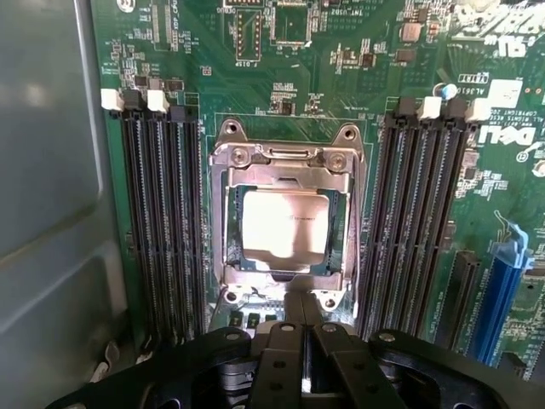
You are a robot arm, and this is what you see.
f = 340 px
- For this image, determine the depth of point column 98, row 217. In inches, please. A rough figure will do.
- 7 in.
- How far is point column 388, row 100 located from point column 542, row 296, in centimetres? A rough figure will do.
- 14 cm.
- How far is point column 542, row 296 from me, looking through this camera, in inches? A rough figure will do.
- 7 in.
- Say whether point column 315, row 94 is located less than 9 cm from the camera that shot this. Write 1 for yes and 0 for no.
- 0
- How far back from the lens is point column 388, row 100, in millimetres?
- 151 mm.
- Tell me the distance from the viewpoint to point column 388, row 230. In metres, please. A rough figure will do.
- 0.17 m.
